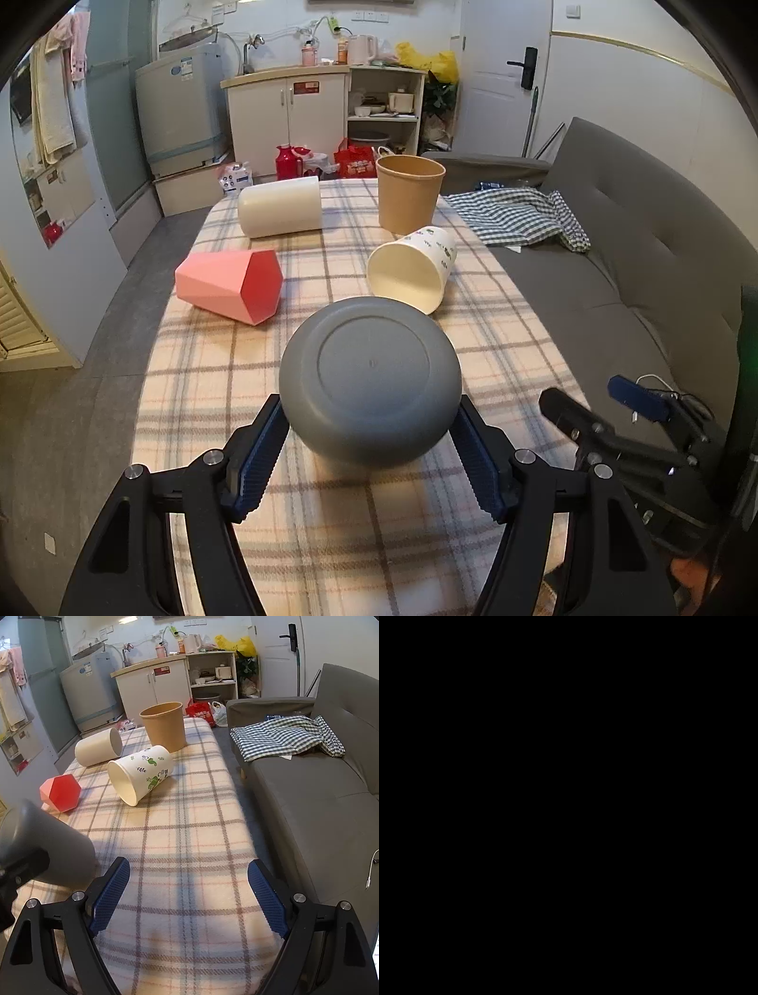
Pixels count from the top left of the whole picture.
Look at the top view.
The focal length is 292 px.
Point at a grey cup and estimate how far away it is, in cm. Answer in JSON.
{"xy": [370, 374], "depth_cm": 9.9}
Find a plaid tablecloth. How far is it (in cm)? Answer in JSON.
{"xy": [332, 522], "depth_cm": 15.0}
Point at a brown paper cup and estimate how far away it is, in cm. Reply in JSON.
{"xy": [409, 192], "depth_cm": 31.6}
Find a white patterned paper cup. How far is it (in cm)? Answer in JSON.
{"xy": [413, 270], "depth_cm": 24.2}
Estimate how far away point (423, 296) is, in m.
0.255
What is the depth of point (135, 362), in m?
0.779
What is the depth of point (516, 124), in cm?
108.8
